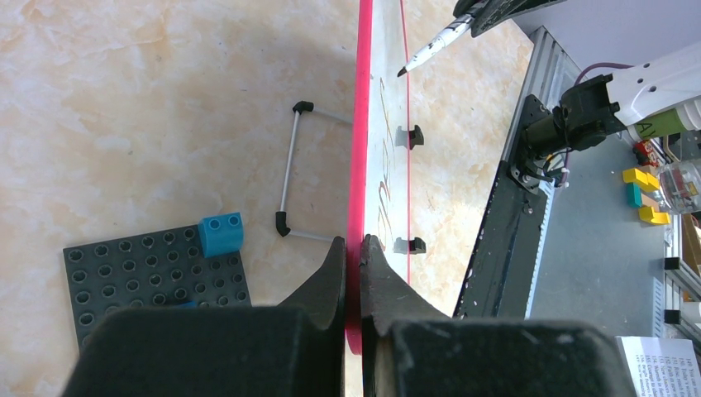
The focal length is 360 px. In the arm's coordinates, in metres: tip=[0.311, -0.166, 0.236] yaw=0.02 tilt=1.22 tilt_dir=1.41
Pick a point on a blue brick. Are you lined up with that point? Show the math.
Blue brick: pixel (220, 227)
Where the gripper would land if lowered vertically: (249, 282)
Gap right in the picture ≈ -0.036 m
Gap up in the picture ≈ 0.040 m
Picture right, in the arm's axes = (cos(yaw), sin(yaw)) = (cos(0.02), sin(0.02)) = (1.000, 0.020)
Picture up, in the arm's axes = (-sin(yaw), cos(yaw)) = (-0.020, 1.000)
Move = gap right * picture right + gap up * picture up = -0.036 * (1.000, 0.020) + 0.040 * (-0.020, 1.000) = (-0.037, 0.039) m
Target = tip + move = (0.311, -0.166) + (-0.037, 0.039) = (0.274, -0.127) m
Length of the move = sqrt((-0.037)^2 + 0.039^2) = 0.054 m
Lined up (within 0.02 m)? 0.054 >= 0.02, so no
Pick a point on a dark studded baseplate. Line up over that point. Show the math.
Dark studded baseplate: pixel (150, 269)
Where the gripper would land if lowered vertically: (249, 282)
Gap right in the picture ≈ -0.084 m
Gap up in the picture ≈ 0.006 m
Picture right, in the arm's axes = (cos(yaw), sin(yaw)) = (cos(0.02), sin(0.02)) = (1.000, 0.020)
Picture up, in the arm's axes = (-sin(yaw), cos(yaw)) = (-0.020, 1.000)
Move = gap right * picture right + gap up * picture up = -0.084 * (1.000, 0.020) + 0.006 * (-0.020, 1.000) = (-0.084, 0.004) m
Target = tip + move = (0.311, -0.166) + (-0.084, 0.004) = (0.227, -0.162) m
Length of the move = sqrt((-0.084)^2 + 0.004^2) = 0.084 m
Lined up before moving (within 0.02 m)? 0.084 >= 0.02, so no
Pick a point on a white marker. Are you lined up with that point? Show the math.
White marker: pixel (459, 26)
Where the gripper would land if lowered vertically: (249, 282)
Gap right in the picture ≈ 0.071 m
Gap up in the picture ≈ 0.144 m
Picture right, in the arm's axes = (cos(yaw), sin(yaw)) = (cos(0.02), sin(0.02)) = (1.000, 0.020)
Picture up, in the arm's axes = (-sin(yaw), cos(yaw)) = (-0.020, 1.000)
Move = gap right * picture right + gap up * picture up = 0.071 * (1.000, 0.020) + 0.144 * (-0.020, 1.000) = (0.068, 0.145) m
Target = tip + move = (0.311, -0.166) + (0.068, 0.145) = (0.379, -0.021) m
Length of the move = sqrt(0.068^2 + 0.145^2) = 0.160 m
Lined up (within 0.02 m)? 0.160 >= 0.02, so no
